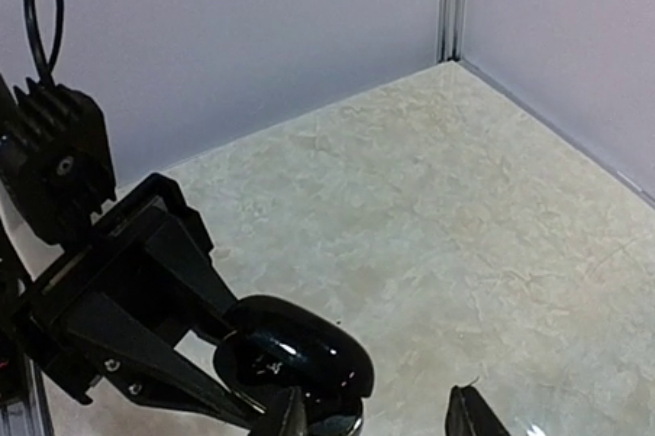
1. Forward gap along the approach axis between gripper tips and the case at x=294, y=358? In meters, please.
0.039 m
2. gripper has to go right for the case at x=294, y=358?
nope
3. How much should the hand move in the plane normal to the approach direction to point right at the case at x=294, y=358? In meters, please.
0.024 m left; 0.027 m down
